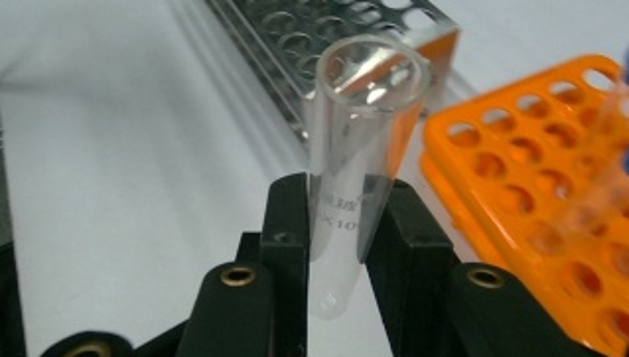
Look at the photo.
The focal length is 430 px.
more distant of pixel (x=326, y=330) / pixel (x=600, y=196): pixel (x=326, y=330)
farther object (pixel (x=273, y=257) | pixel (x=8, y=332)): pixel (x=8, y=332)
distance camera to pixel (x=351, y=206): 7.3 centimetres
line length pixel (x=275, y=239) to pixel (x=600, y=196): 14.1 centimetres
